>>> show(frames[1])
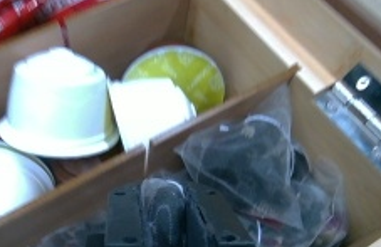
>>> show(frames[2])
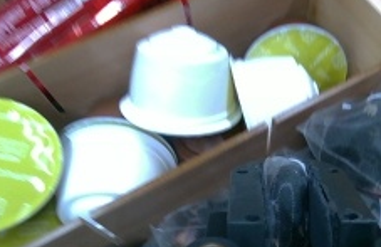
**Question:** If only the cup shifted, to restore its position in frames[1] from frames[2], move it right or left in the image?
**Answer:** Left.

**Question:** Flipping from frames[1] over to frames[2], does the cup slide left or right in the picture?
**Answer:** Right.

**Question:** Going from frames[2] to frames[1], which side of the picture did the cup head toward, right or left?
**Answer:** Left.

